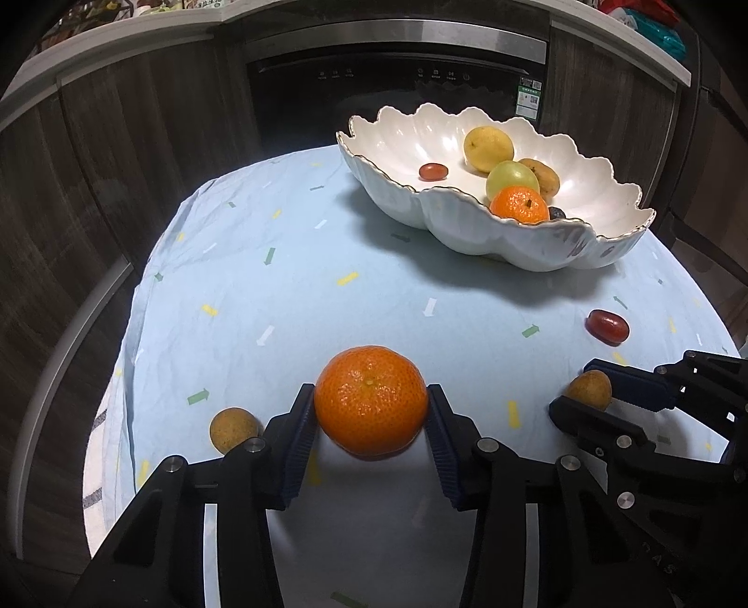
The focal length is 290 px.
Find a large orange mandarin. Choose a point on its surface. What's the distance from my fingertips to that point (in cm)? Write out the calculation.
Where the fingertips would meet: pixel (369, 394), depth ≈ 13.1 cm
Large orange mandarin: pixel (370, 393), depth ≈ 9.7 cm
Ahead = object depth − fingertip depth = 9.7 − 13.1 = -3.4 cm
Right of the fingertips ≈ 0.0 cm
Down from the fingertips ≈ -0.9 cm
Straight-line distance = √(ahead² + right² + down²) = √((-3.4)² + 0.0² + (-0.9)²) = 3.5 cm
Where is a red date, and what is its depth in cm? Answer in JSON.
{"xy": [606, 326], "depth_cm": 13.8}
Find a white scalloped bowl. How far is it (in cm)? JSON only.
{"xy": [385, 150], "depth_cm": 24.6}
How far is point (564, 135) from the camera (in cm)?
23.1
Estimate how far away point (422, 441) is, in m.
0.12
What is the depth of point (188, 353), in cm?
14.5
